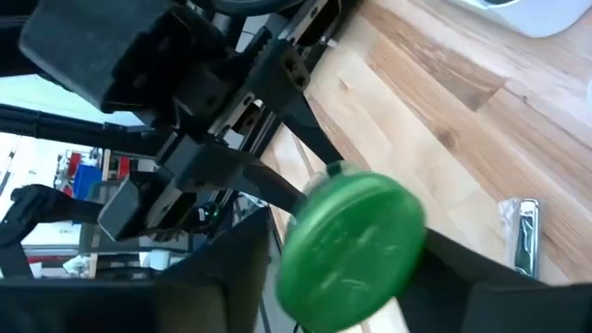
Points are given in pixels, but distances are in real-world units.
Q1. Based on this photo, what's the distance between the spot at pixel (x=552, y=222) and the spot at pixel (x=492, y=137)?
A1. 8.7cm

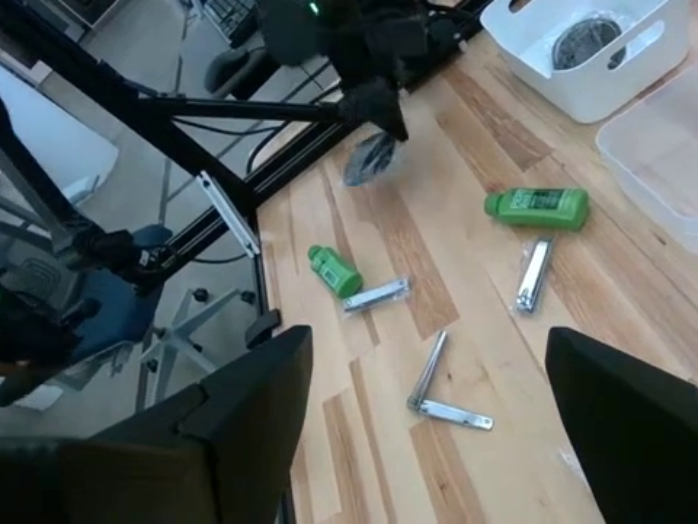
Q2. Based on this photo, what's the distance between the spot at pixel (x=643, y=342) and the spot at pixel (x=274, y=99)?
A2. 92.2cm

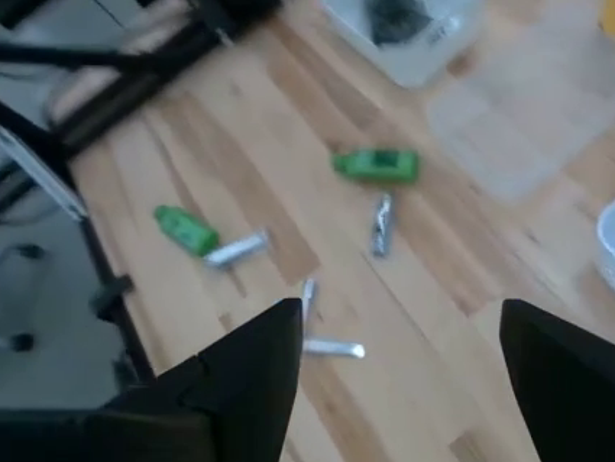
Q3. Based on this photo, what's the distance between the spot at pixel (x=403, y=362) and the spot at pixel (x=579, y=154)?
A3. 28.5cm

